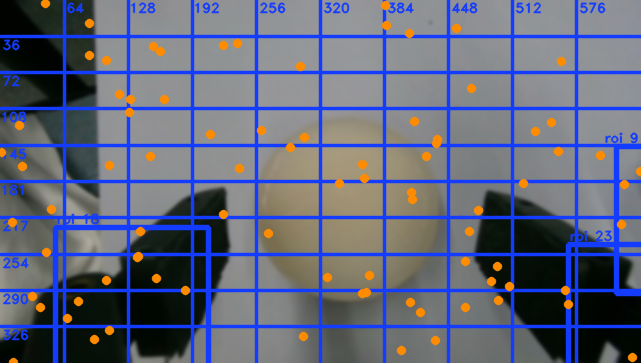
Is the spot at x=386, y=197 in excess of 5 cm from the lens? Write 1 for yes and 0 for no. 1
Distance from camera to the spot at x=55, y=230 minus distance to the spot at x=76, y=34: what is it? Something like -73.0 cm.
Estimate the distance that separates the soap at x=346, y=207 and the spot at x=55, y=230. It comes to 24.4 cm.
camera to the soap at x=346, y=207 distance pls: Roughly 10.8 cm.
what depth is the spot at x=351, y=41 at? I'd say 16.3 cm.
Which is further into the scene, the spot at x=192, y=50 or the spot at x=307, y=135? The spot at x=192, y=50 is deeper.
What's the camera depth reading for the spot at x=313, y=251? 10.5 cm, roughly.
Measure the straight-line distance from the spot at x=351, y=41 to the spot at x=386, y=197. About 9.3 cm.
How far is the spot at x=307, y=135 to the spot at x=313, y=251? That's roughly 4.2 cm.
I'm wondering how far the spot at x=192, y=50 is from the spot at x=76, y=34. About 110.4 cm.
